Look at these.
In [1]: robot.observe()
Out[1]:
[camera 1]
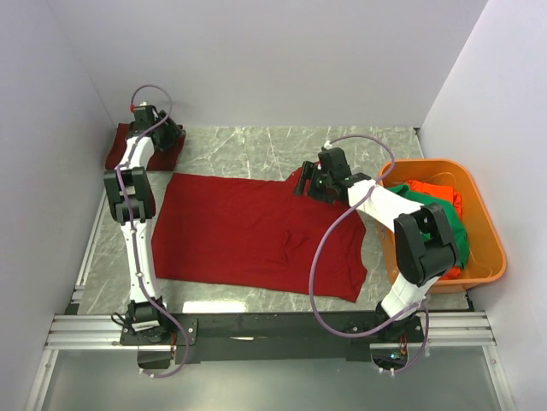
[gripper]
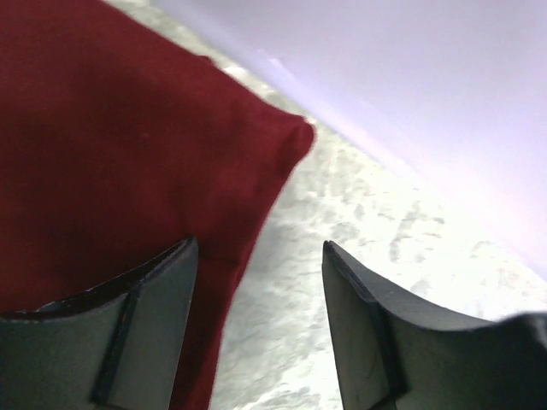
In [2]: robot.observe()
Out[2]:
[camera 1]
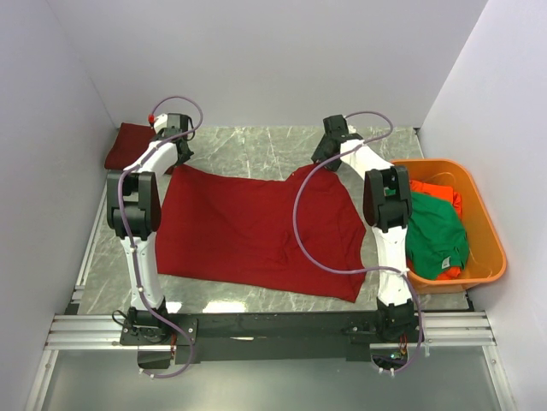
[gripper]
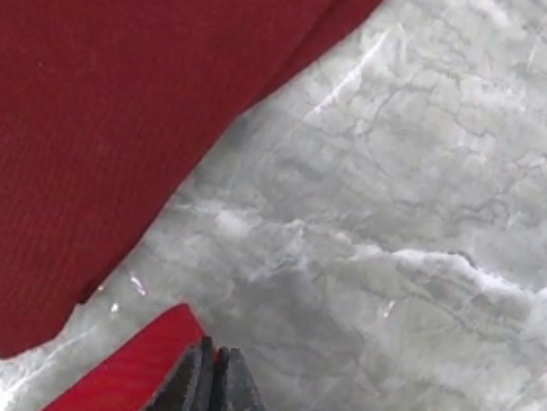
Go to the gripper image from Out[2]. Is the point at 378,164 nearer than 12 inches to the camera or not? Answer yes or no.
Yes
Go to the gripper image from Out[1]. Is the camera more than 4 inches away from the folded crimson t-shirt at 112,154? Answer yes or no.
Yes
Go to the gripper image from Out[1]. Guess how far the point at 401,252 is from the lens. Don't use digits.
Ten inches
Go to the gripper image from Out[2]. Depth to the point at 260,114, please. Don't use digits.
Eight inches
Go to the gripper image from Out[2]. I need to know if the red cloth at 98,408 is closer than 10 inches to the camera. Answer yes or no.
Yes
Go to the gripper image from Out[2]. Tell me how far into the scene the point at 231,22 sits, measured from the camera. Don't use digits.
Six inches
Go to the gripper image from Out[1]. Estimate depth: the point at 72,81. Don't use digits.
Five inches
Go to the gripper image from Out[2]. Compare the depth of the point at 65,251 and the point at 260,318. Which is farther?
The point at 260,318
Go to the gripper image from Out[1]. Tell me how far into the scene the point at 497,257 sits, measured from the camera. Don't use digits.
Fourteen inches
